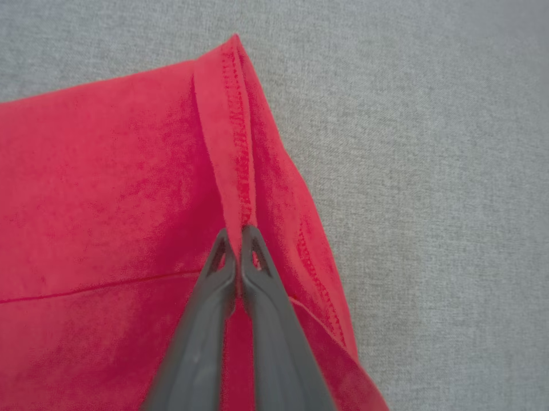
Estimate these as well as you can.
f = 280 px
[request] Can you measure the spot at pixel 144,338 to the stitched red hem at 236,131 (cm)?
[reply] approximately 8.9 centimeters
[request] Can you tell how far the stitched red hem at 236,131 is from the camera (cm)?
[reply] approximately 11.5 centimeters
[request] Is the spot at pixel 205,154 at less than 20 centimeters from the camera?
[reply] yep
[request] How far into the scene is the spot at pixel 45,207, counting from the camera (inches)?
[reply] approximately 4.0 inches
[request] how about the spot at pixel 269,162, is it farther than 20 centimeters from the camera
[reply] nope
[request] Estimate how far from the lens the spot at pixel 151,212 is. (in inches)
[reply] approximately 4.4 inches
